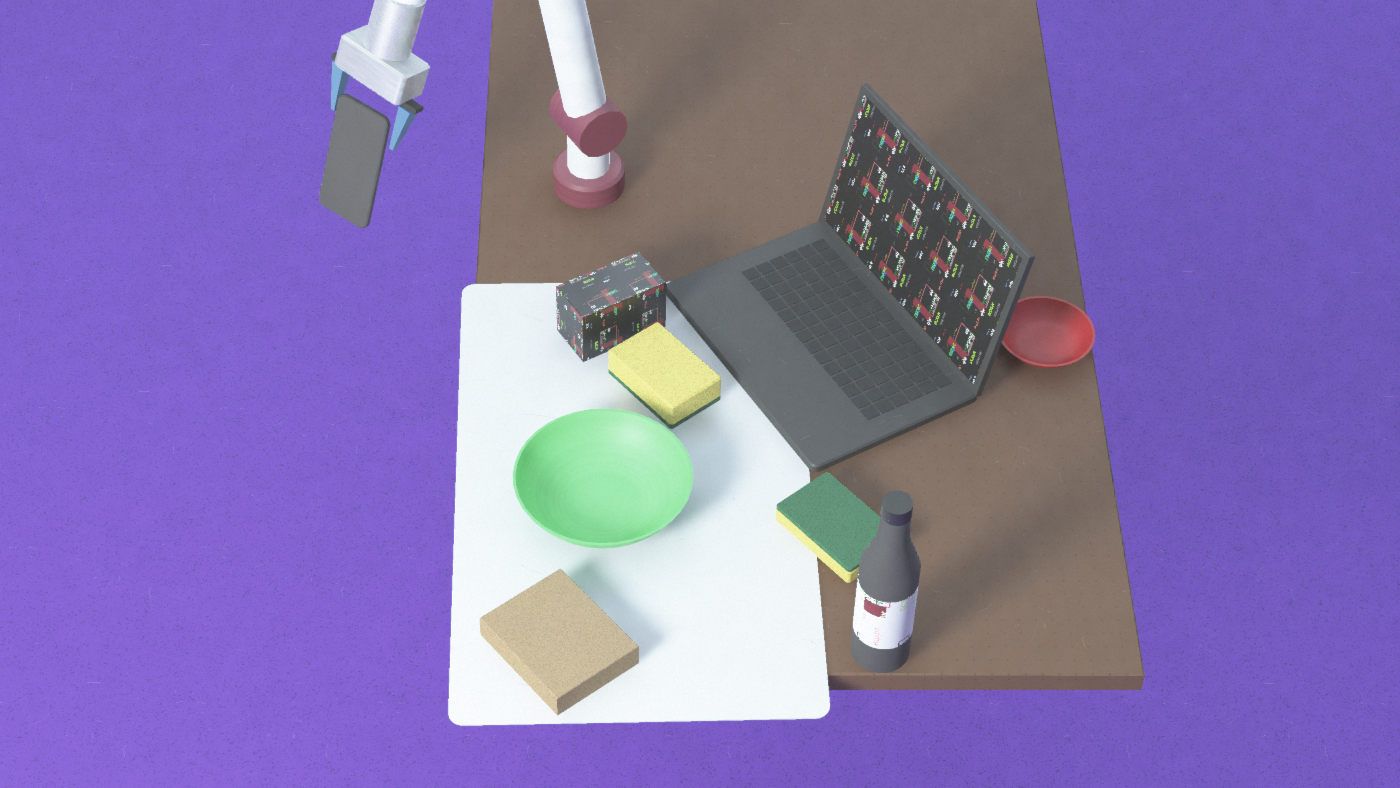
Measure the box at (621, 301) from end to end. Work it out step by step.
Actual span ~ 13.3 cm
Edge pixels: (557, 329), (665, 283)
Span in the image = sqrt((665 - 557)**2 + (329 - 283)**2) = 117 px
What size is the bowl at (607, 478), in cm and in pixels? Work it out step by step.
Actual span ~ 18.8 cm
Edge pixels: (513, 478), (692, 478)
Span in the image = 692 - 513 = 179 px
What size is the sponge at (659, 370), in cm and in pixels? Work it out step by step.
Actual span ~ 11.8 cm
Edge pixels: (626, 340), (702, 409)
Span in the image = sqrt((702 - 626)**2 + (409 - 340)**2) = 103 px
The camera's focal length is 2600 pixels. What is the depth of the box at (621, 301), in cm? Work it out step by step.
Distance = focal length * actual span / span in the image = 2600 * 13.3 / 117 = 295.6 cm
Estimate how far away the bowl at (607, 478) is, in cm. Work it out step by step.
Distance = focal length * actual span / span in the image = 2600 * 18.8 / 179 = 273.1 cm
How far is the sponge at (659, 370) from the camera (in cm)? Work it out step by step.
Distance = focal length * actual span / span in the image = 2600 * 11.8 / 103 = 297.9 cm
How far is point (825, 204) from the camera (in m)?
3.030
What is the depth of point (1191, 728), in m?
3.591
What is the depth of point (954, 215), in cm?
283.2
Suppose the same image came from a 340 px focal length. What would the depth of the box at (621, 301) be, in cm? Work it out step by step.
Distance = focal length * actual span / span in the image = 340 * 13.3 / 117 = 38.6 cm
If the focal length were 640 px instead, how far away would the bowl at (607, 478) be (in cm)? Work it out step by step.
Distance = focal length * actual span / span in the image = 640 * 18.8 / 179 = 67.2 cm
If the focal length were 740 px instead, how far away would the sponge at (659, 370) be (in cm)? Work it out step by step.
Distance = focal length * actual span / span in the image = 740 * 11.8 / 103 = 84.8 cm
